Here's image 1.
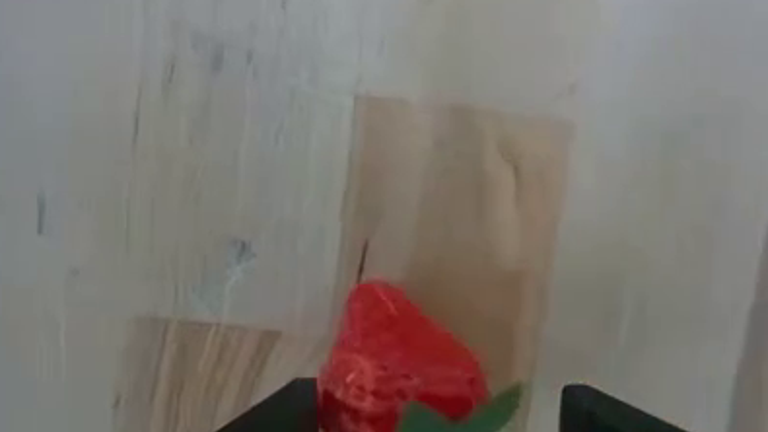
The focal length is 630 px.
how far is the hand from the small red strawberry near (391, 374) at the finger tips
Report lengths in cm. Around 1.3 centimetres to the small red strawberry near (391, 374).
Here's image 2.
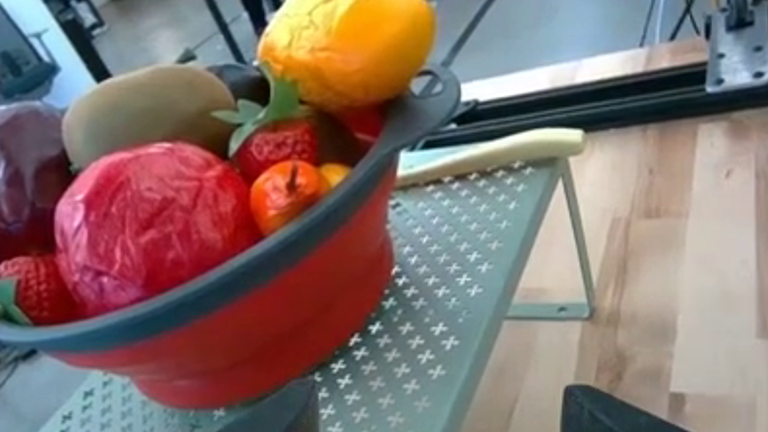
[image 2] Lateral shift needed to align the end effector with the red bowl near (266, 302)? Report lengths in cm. Close to 5.1 centimetres to the left.
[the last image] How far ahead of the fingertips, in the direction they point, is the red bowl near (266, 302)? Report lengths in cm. Something like 10.9 centimetres.
